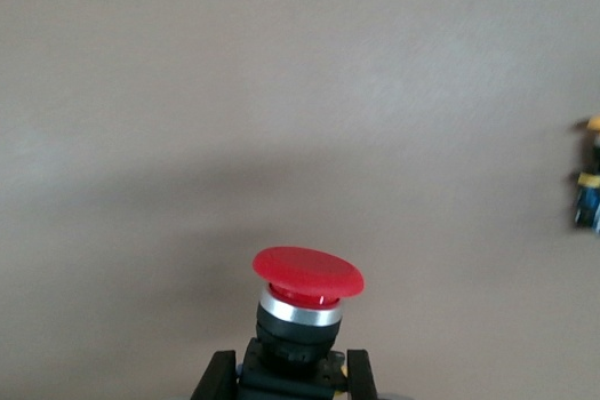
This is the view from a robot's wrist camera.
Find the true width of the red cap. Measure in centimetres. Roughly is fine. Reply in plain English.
The estimated width of the red cap is 4 centimeters.

